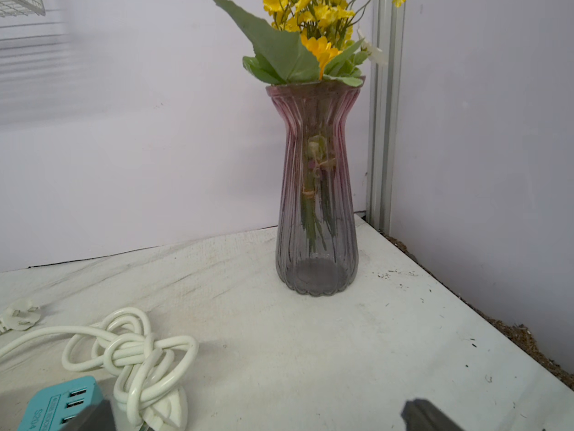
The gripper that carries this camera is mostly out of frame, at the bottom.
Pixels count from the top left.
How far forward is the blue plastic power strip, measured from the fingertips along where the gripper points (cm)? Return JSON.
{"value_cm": 9.3}
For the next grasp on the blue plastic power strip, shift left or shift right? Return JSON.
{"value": "left"}
